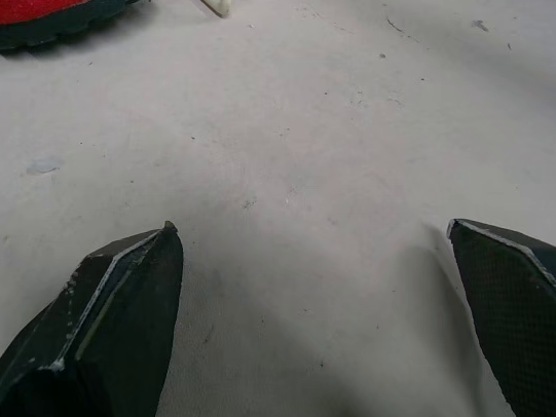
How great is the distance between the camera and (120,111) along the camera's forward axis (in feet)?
0.447

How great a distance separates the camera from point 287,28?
6.55 inches

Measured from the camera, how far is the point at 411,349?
0.093m

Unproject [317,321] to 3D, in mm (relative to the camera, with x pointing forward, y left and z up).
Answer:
(97, -9, -27)

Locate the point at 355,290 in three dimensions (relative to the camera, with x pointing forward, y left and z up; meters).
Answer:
(0.102, -0.020, -0.021)

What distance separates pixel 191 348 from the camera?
3.66 inches

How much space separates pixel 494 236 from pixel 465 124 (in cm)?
6.8

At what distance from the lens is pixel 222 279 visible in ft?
0.339

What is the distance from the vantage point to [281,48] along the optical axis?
15.8cm

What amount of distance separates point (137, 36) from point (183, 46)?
0.020 meters

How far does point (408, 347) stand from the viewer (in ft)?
0.307

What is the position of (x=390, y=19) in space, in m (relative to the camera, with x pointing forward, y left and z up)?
(0.172, -0.047, 0.080)

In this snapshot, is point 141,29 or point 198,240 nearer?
point 198,240

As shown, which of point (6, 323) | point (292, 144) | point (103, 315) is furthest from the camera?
point (292, 144)

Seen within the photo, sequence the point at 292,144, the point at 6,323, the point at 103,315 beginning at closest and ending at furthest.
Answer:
the point at 103,315 → the point at 6,323 → the point at 292,144

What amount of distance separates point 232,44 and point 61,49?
2.60 inches

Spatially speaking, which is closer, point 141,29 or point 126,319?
point 126,319

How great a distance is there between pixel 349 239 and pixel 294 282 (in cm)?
2.0

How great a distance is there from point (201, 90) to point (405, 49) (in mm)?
81

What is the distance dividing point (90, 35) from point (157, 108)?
0.177ft

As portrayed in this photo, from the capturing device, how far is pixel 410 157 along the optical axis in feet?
0.421

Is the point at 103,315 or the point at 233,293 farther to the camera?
the point at 233,293

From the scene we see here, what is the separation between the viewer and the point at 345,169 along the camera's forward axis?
12.5 centimetres
